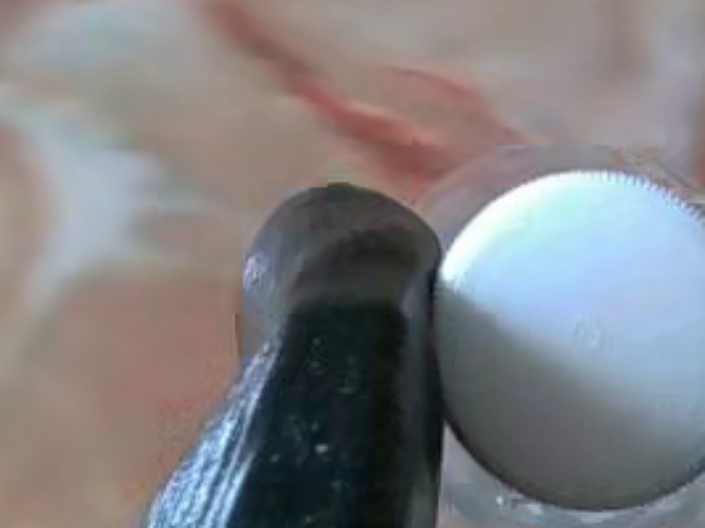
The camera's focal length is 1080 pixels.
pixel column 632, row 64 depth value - 0.224 meters
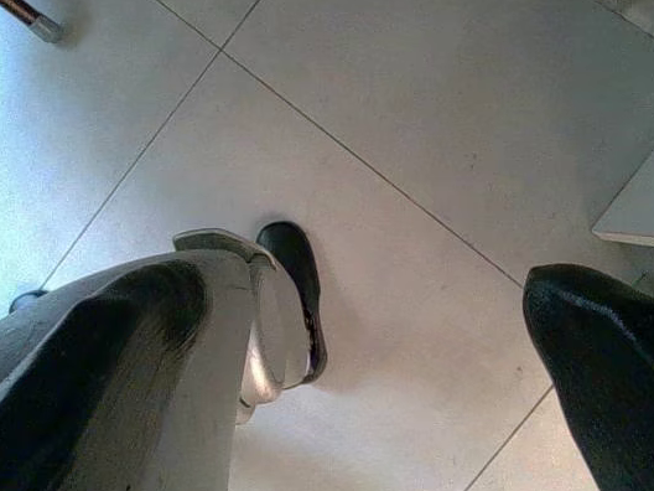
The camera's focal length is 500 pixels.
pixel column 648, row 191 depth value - 0.556 meters
